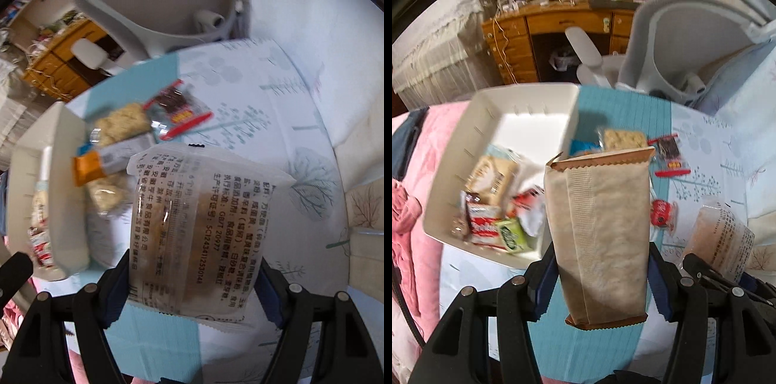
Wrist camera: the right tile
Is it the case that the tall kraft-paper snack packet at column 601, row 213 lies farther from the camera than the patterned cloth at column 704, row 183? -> No
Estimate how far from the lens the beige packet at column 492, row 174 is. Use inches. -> Maybe 12.0 in.
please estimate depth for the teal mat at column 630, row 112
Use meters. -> I'd estimate 0.374 m.
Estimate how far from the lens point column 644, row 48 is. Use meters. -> 0.304 m.
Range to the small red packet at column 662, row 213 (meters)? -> Around 0.270 m.
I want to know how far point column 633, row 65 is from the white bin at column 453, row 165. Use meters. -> 0.493 m or so.
